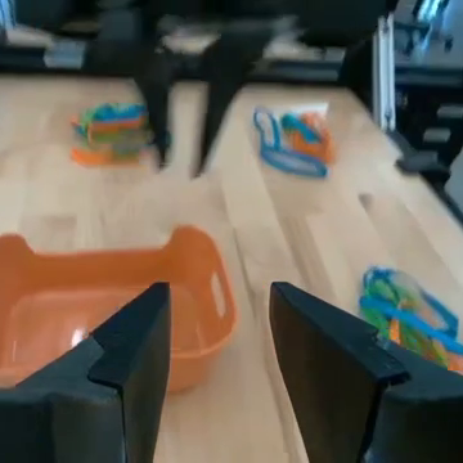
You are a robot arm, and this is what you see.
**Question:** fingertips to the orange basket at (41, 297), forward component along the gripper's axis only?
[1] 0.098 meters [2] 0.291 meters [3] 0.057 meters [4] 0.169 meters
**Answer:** 4

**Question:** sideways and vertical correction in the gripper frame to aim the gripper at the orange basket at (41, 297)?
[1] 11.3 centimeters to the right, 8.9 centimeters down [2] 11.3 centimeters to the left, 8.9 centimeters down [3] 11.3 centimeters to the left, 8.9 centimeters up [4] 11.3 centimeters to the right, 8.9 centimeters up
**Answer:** 2

